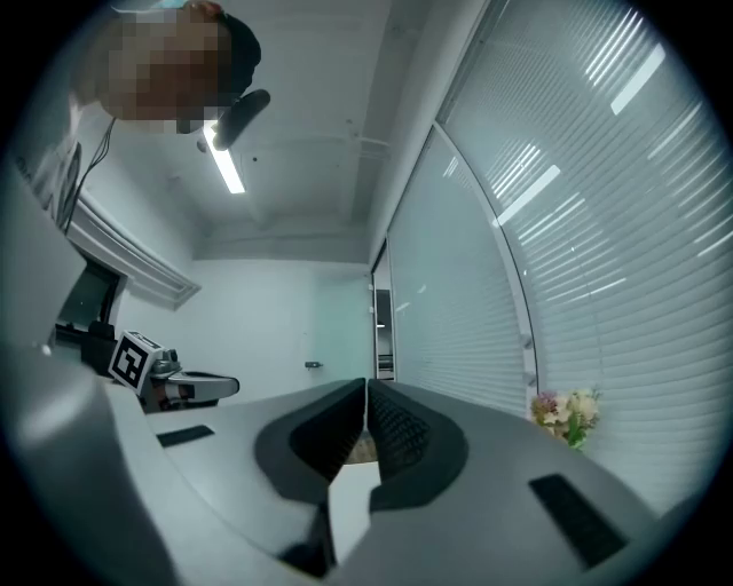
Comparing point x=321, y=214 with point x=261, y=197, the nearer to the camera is point x=261, y=197.
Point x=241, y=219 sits 2.64m from the camera.
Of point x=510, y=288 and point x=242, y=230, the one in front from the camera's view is point x=510, y=288.
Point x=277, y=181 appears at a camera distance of 2.13m.
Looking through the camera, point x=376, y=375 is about 2.18m away.
